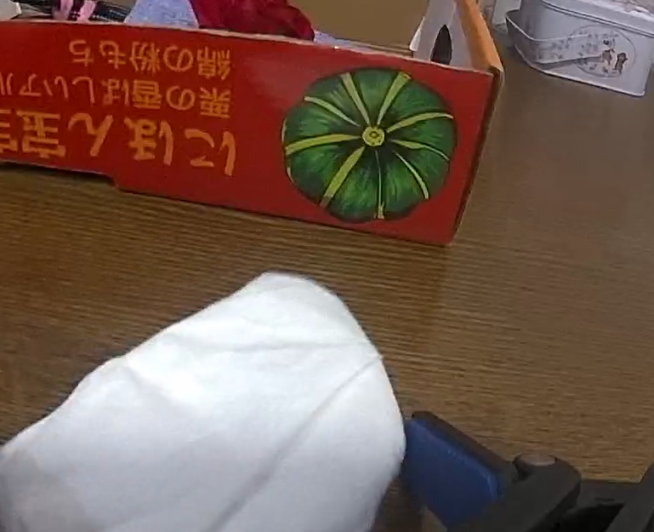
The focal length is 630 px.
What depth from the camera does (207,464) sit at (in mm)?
123

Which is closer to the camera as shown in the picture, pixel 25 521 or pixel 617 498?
pixel 617 498

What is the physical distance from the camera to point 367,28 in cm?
40.4

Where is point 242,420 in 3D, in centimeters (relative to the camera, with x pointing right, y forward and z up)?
(-1.8, 13.6, -3.4)

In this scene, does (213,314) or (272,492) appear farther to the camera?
(213,314)

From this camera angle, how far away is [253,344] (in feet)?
0.488

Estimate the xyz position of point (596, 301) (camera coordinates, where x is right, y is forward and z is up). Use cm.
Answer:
(10.5, 22.7, -1.3)

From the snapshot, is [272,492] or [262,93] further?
[262,93]

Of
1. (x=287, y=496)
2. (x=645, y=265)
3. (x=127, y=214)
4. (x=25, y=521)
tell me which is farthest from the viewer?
(x=645, y=265)

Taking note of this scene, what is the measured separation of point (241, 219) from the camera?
23.5 centimetres

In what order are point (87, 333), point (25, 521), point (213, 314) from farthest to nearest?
point (87, 333) → point (213, 314) → point (25, 521)

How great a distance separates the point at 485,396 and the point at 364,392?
2.05 inches

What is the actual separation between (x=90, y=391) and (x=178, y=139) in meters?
0.116

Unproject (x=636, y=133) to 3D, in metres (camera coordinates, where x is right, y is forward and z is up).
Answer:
(0.208, 0.376, 0.085)

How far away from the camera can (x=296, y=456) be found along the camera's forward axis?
0.441 feet

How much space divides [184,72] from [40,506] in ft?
0.484

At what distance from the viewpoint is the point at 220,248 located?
0.219 meters

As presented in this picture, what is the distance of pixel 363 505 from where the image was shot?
5.06 inches

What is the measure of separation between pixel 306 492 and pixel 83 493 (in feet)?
0.152

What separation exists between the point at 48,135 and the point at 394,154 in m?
0.131

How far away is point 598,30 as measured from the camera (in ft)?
1.354

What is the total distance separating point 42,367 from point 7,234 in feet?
0.232

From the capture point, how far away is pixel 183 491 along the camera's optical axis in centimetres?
11.5
